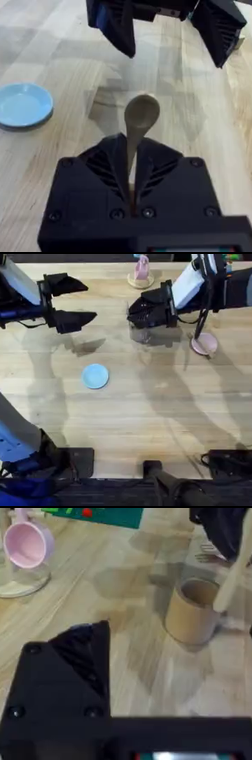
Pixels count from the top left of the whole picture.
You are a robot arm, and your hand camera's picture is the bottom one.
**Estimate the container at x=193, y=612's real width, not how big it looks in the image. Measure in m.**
0.059 metres.

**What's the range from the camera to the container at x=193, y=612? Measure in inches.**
13.2 inches.

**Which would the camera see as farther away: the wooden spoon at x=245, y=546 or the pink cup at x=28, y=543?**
The pink cup.

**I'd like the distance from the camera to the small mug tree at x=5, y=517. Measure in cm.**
36.8 centimetres.

